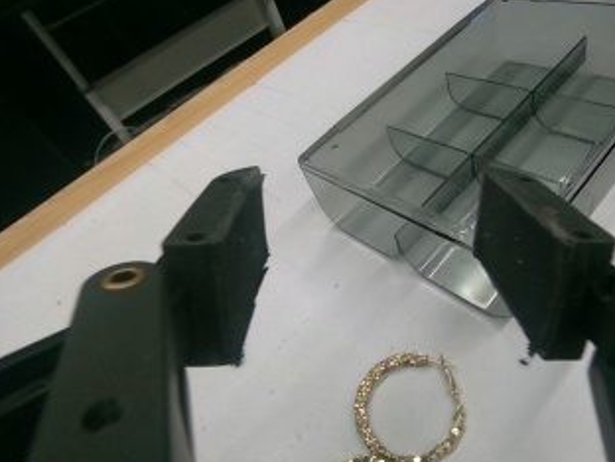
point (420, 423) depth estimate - 16.0 cm
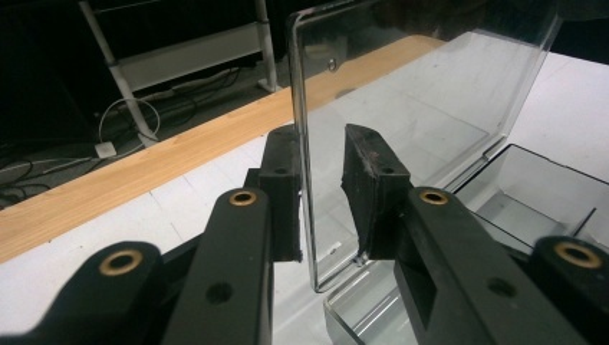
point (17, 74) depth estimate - 117.6 cm
